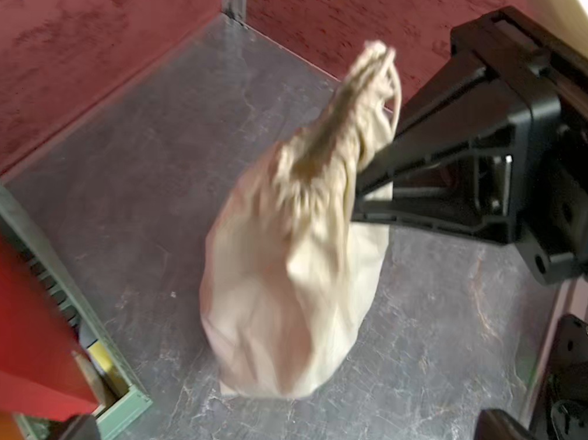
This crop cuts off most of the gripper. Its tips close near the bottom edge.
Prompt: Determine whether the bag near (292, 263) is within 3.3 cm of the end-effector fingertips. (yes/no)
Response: No.

